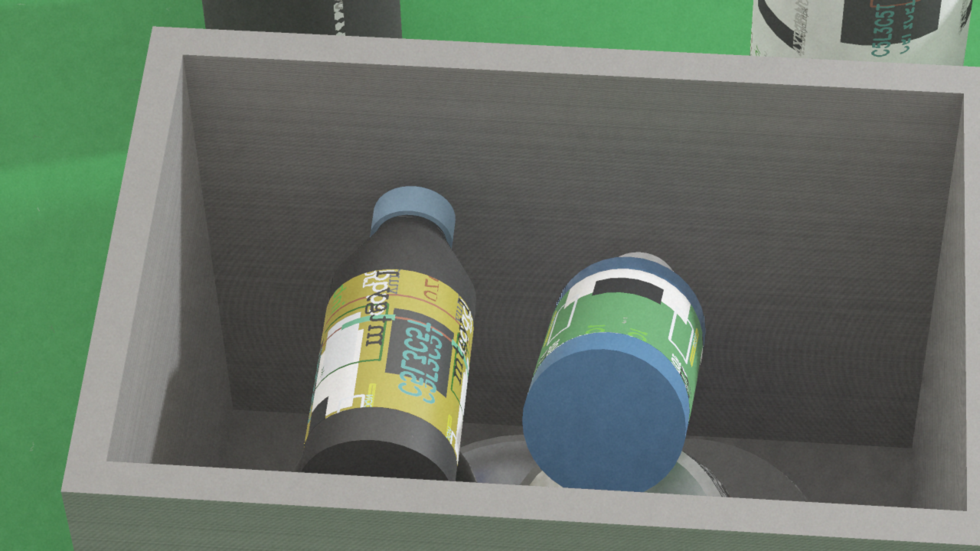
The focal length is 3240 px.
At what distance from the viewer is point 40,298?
135.9 cm

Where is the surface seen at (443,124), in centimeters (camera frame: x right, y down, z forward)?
(-1.7, -5.4, 116.5)

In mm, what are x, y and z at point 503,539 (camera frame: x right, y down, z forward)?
(4, 84, 1034)

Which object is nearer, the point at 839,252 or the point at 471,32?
the point at 839,252

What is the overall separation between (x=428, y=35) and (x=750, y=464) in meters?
0.307

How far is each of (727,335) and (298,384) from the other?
17.7 cm

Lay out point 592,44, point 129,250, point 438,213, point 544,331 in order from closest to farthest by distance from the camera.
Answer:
point 129,250 < point 438,213 < point 544,331 < point 592,44

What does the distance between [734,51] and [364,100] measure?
12.57 inches

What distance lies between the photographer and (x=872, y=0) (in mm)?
1252

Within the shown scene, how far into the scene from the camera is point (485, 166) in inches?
46.53

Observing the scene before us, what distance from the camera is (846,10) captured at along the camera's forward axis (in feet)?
4.131

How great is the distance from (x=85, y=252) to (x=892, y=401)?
1.145 feet

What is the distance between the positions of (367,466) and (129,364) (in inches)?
3.38

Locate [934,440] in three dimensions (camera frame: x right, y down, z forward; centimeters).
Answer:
(16.2, 6.0, 117.9)

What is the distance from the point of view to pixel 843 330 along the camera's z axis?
48.90 inches

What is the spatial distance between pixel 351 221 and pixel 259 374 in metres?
0.110

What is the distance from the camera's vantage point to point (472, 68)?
114.0cm

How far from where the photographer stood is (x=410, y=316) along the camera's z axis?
1.109 m

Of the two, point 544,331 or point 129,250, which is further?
point 544,331

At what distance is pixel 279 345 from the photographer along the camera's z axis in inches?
50.41

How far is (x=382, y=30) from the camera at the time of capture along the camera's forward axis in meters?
1.395

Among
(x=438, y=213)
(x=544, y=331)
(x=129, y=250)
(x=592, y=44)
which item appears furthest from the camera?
(x=592, y=44)
